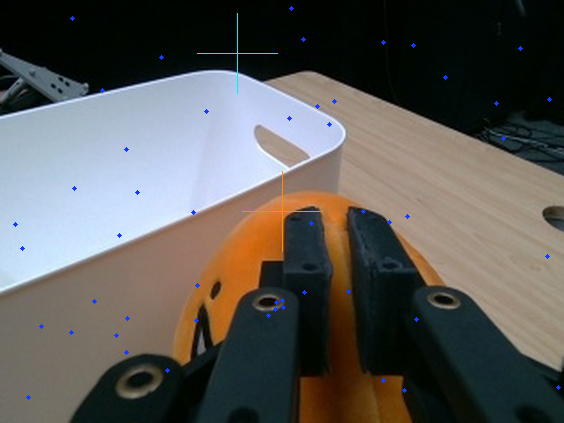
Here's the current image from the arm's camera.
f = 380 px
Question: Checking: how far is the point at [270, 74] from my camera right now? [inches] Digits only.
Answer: 65.5

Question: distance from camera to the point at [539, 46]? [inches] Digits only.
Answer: 69.2

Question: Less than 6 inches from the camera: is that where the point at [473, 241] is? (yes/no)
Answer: No

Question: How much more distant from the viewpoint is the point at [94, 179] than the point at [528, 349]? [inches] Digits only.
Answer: 2.0

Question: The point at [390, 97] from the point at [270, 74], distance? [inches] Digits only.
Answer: 24.2

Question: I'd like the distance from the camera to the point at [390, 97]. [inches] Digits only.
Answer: 73.1

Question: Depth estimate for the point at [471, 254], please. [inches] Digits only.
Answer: 14.0

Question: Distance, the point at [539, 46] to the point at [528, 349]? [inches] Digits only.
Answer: 79.6

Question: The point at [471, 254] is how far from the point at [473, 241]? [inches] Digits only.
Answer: 0.8

